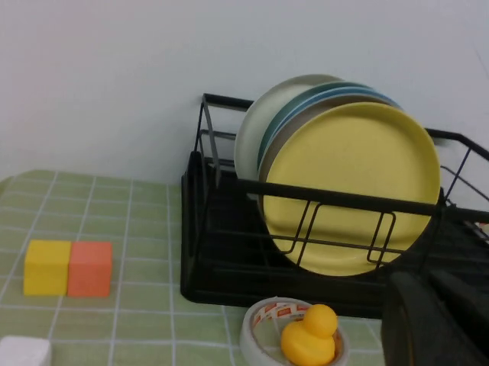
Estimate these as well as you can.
Question: Sweeping your eyes across from the right edge, would the yellow-and-orange block @ (59, 267) be seen after or before the midpoint?
Answer: after

Question: If you edit the photo so the tape roll and the yellow-and-orange block @ (59, 267) trade places, would the yellow-and-orange block @ (59, 267) then be on the right or left of the tape roll?
Answer: right

Question: To nest the tape roll onto the white foam cube @ (19, 351), which horizontal direction must the tape roll move as the camera sees it: right or left?
Answer: left

Question: To slide the plate @ (367, 149) to the horizontal centre of the photo, which way should it move, right or left?
Answer: left

Question: Should a planner that only sees the right half of the picture be able to grasp the white foam cube @ (19, 351)?
Answer: no

